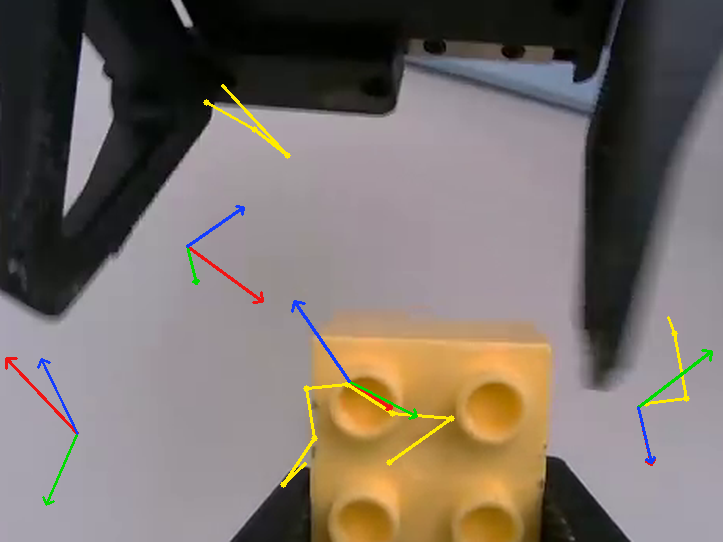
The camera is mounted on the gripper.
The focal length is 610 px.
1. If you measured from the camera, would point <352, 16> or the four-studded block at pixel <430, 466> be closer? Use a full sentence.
Of point <352, 16> and the four-studded block at pixel <430, 466>, nearest the camera position is the four-studded block at pixel <430, 466>.
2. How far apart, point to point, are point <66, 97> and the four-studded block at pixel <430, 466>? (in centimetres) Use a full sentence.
The real-world distance between point <66, 97> and the four-studded block at pixel <430, 466> is approximately 8.6 cm.
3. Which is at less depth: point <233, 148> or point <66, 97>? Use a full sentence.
In the comparison between point <233, 148> and point <66, 97>, the closer to the camera is point <66, 97>.
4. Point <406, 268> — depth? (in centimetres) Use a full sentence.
By my estimate, point <406, 268> is 35.2 cm from the camera.
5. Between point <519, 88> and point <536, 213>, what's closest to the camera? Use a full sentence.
Of the two, point <519, 88> and point <536, 213>, the one nearest the camera is point <536, 213>.
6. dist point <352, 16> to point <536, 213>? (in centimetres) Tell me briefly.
distance from point <352, 16> to point <536, 213> is roughly 28.1 cm
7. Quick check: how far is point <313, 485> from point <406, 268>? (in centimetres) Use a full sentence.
Point <406, 268> lies at a distance from point <313, 485> of about 27.0 cm.
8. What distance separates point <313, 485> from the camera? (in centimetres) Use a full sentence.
From where the picture was taken, point <313, 485> is about 8.5 cm away.
